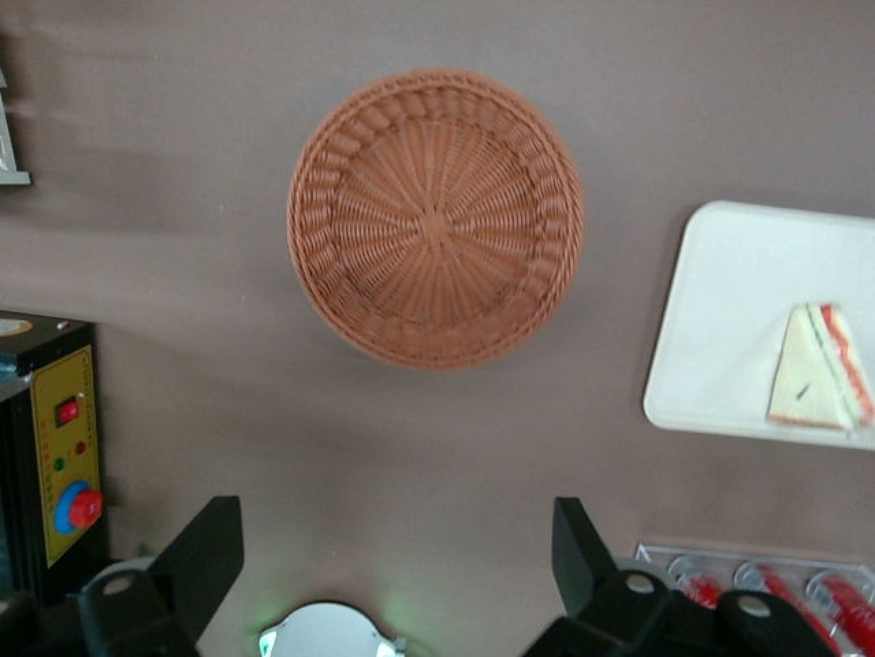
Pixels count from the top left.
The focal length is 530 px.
What does the basket measure across? Answer in cm. Just the number. 29.1
How far does the camera sit from the basket? Answer in cm. Just the number. 55.9
